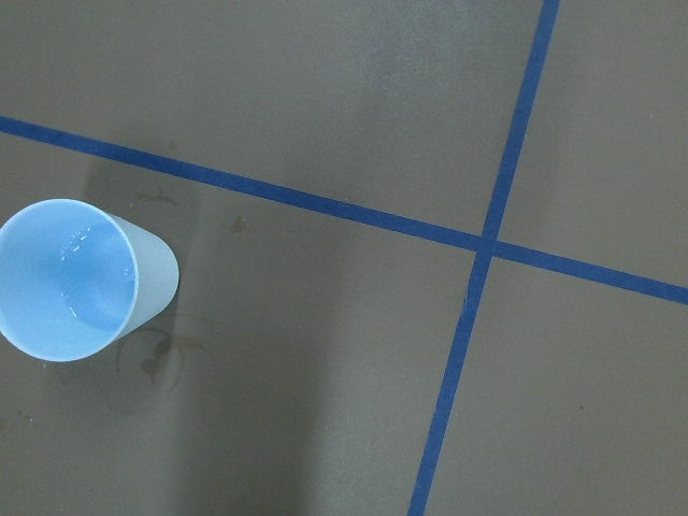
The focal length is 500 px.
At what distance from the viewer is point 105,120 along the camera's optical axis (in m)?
0.315

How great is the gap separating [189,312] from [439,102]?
20.5 cm

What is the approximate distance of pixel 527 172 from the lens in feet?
1.005

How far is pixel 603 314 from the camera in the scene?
307mm

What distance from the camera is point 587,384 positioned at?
30.8cm

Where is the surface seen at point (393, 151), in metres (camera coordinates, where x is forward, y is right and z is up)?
(0.309, 0.031, 0.065)

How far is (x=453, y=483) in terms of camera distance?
1.023 ft

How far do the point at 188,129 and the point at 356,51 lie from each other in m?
0.116

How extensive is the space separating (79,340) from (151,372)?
6.7 cm

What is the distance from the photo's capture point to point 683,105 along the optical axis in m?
0.302

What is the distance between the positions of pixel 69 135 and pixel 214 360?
0.560ft

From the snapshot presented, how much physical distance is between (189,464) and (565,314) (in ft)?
0.839

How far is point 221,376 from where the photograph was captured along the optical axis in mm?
315

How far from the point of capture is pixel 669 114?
0.993 ft

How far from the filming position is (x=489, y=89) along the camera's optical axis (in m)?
0.306

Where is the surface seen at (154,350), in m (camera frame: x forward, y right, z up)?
(0.317, -0.121, -0.061)

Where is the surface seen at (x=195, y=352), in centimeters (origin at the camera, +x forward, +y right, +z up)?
(31.6, -9.5, -6.1)

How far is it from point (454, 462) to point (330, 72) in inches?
10.10

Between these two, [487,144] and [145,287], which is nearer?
[145,287]

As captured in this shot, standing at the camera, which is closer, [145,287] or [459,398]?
[145,287]

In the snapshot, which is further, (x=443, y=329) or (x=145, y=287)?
(x=443, y=329)
